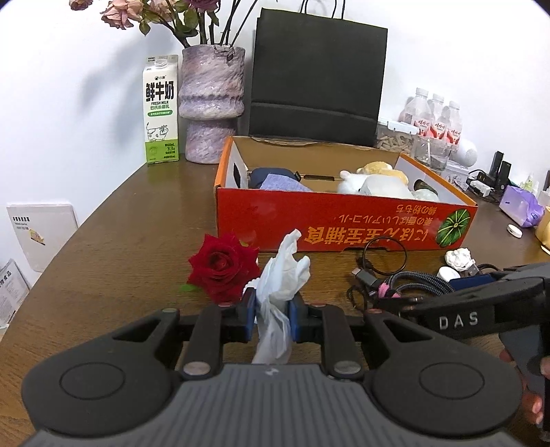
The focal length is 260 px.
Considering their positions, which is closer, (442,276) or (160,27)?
(442,276)

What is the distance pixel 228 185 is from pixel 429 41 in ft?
2.155

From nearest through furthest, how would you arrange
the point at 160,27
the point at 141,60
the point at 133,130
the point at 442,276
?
the point at 442,276 < the point at 160,27 < the point at 141,60 < the point at 133,130

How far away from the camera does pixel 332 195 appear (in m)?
0.227

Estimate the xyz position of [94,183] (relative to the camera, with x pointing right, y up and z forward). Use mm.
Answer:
(-517, 135, 605)

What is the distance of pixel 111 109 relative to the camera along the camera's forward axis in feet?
1.654

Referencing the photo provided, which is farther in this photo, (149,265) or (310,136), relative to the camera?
(310,136)

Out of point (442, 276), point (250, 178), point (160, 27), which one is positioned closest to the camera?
point (442, 276)

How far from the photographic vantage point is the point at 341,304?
0.685ft

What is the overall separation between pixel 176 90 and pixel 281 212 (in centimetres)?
38.2

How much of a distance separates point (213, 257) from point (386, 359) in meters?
0.153

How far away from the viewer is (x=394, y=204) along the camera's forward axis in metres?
0.239

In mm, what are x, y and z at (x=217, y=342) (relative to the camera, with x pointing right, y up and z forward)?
(-17, -34, 72)

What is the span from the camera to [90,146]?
1.797 ft

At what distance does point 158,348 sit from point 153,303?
14.4 centimetres

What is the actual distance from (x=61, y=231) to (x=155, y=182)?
1.958 feet

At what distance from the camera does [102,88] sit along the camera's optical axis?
1.546ft

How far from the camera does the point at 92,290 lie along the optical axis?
192mm

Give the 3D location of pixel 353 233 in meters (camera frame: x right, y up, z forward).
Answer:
(0.083, -0.003, 0.255)

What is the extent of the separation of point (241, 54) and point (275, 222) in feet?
1.227

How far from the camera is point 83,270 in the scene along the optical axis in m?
0.211

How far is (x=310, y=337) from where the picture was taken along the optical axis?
0.094m

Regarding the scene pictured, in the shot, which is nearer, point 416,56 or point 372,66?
point 372,66
